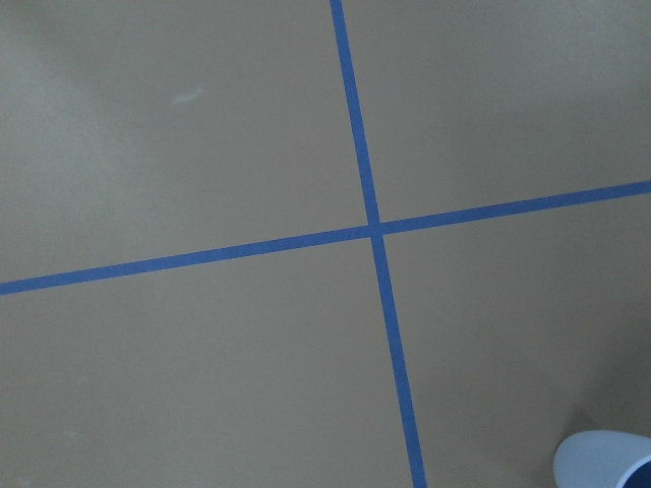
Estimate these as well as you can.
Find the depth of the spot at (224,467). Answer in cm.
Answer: 36.2 centimetres
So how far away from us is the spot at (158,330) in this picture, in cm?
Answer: 38.1 centimetres
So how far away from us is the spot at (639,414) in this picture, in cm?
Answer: 35.0 centimetres
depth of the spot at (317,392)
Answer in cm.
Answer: 36.6 centimetres
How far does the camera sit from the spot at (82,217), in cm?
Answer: 39.9 centimetres
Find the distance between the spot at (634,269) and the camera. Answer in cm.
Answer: 36.7 centimetres
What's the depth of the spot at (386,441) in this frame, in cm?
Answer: 35.8 centimetres
